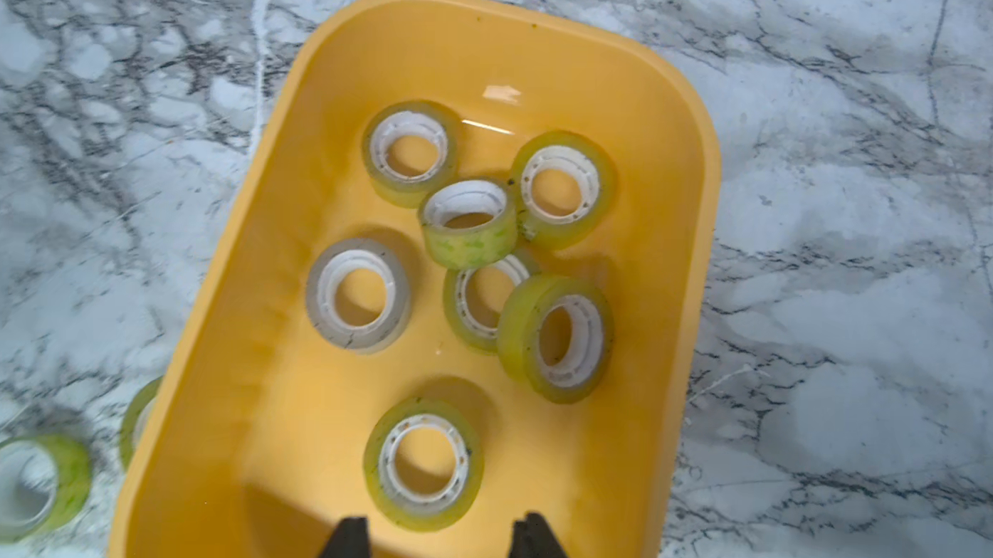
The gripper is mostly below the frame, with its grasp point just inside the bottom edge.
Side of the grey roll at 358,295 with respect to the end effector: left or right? Left
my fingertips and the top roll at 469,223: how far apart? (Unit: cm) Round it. 15 cm
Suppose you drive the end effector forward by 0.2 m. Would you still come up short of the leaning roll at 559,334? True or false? False
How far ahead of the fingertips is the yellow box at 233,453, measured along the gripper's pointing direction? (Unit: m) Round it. 0.09 m
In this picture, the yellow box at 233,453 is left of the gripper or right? Left
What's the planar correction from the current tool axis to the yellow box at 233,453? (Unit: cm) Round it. Left 9 cm / down 7 cm
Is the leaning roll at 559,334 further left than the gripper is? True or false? False
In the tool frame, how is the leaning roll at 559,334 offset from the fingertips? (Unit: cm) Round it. Right 5 cm / down 3 cm / forward 12 cm
